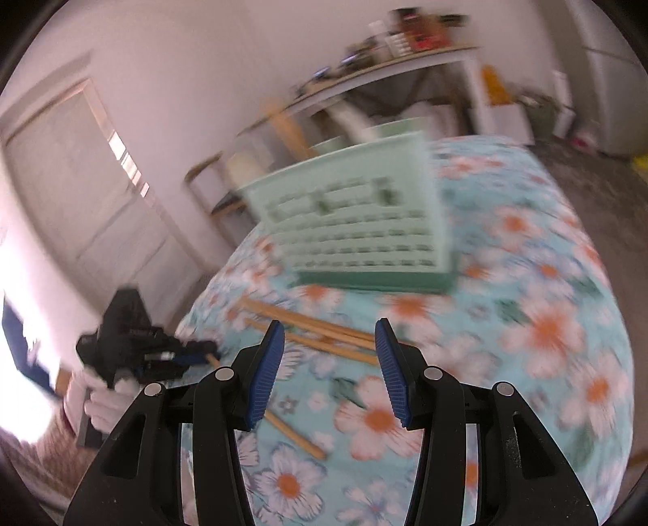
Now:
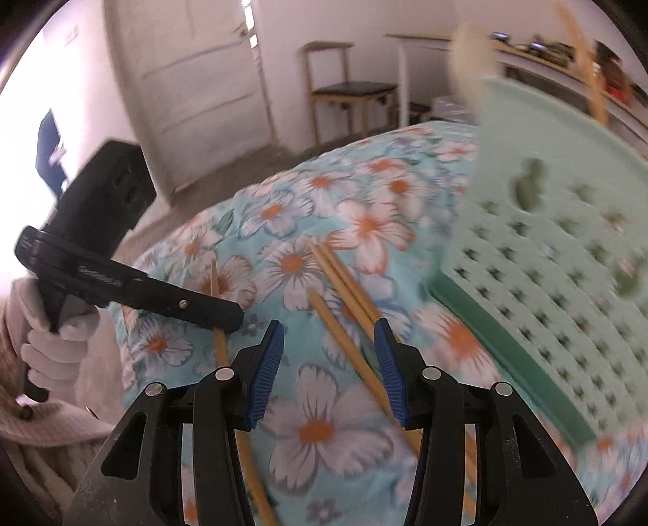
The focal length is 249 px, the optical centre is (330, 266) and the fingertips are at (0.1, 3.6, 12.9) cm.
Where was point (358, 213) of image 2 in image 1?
[252, 273]
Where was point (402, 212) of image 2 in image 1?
[273, 258]
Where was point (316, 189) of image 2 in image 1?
[229, 276]
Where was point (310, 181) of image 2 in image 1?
[225, 274]
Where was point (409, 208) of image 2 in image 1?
[275, 254]
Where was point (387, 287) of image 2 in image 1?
[275, 295]
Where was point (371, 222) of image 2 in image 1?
[258, 273]
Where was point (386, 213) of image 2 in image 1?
[265, 264]
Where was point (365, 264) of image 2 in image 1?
[263, 293]
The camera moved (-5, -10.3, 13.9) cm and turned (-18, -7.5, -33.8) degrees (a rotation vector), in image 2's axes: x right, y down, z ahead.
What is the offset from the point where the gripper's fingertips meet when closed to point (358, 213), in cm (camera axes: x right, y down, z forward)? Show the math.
Same point in image 1: (252, 273)
Lens distortion: small
With the camera's turn undone = (252, 273) rotated by (18, 7.5, 33.8) degrees = (314, 160)
Disparity in y = 160 - 213 = -53 px
Pixels from centre = 160 - 266 = -106 px
Depth = (focal length * move down - pixels from centre * move ahead) / disparity = (249 * (-10.3) - (-106) * 13.9) / (-53) = (-2564.7 - (-1473.4)) / (-53) = -1091.3 / (-53) = 20.6 cm
Right of the camera = (x - centre x) * depth / focal length = (358 - 330) * 20.6 / 249 = 2.3 cm
Down from the camera = (y - centre y) * depth / focal length = (213 - 266) * 20.6 / 249 = -4.4 cm
Offset = (right, down, depth) - fingertips = (2.3, -4.4, 20.6) - (0.1, 3.6, 12.9) = (2.2, -8.0, 7.7) cm
Between the fingers? no
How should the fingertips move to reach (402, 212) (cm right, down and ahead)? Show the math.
Same point in image 1: (273, 258)
Lens distortion: too large to triangulate
Depth by eye ≈ 19.8 cm
Right of the camera ≈ 6.0 cm
Down from the camera ≈ -4.5 cm
Offset = (right, down, depth) - fingertips = (6.0, -4.5, 19.8) - (0.1, 3.6, 12.9) = (5.9, -8.1, 6.9) cm
Between the fingers? no
